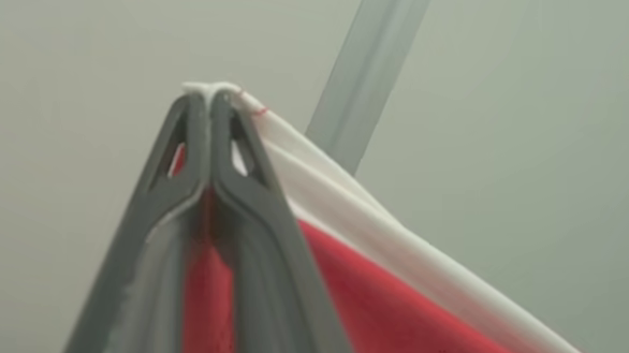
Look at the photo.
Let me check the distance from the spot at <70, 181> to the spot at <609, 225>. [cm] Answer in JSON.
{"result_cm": 68.2}

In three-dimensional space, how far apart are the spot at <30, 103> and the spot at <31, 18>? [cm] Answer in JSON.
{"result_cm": 6.6}

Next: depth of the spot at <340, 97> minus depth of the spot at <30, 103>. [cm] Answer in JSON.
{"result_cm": 15.1}

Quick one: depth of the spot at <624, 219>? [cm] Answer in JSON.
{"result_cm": 79.7}

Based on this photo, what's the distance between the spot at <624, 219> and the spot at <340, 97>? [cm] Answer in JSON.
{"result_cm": 47.7}

